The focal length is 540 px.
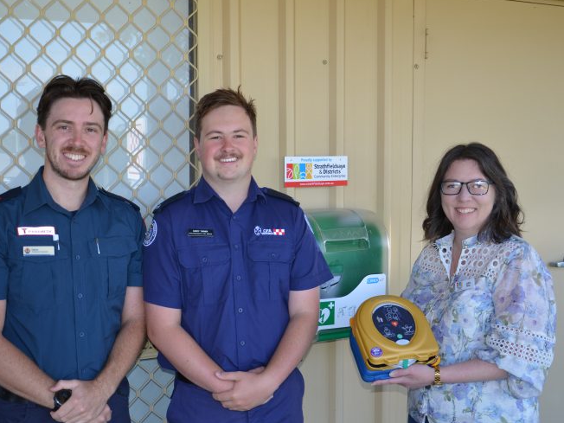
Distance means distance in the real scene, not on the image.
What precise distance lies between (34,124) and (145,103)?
0.48 metres

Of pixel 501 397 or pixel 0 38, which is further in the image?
pixel 0 38

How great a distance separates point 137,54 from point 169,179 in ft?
1.89

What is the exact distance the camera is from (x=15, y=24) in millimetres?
2238

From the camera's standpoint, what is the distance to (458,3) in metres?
3.02

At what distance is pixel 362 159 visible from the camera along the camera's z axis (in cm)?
279

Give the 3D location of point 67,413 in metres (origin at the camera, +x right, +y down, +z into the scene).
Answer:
(-0.67, 0.63, 1.70)

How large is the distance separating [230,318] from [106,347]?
0.43 meters

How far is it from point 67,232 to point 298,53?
1411 millimetres

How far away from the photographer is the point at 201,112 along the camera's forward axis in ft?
6.50

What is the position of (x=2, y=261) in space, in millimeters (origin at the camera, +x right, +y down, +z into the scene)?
(-890, 160, 1722)

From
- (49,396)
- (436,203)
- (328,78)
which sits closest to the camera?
(49,396)

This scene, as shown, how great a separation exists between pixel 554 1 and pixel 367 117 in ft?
4.75

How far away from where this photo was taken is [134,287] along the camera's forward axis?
1925 mm

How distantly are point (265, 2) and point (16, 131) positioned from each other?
1261 mm

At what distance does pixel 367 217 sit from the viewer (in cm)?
257

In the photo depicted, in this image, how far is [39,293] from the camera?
1756mm

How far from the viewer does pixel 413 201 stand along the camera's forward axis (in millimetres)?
2926

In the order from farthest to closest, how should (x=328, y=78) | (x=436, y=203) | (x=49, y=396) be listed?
1. (x=328, y=78)
2. (x=436, y=203)
3. (x=49, y=396)

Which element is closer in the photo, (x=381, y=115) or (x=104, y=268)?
(x=104, y=268)

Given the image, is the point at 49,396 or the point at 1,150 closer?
the point at 49,396

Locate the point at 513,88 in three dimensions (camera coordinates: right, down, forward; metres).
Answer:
(1.34, -0.71, 3.17)

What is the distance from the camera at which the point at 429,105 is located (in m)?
2.98
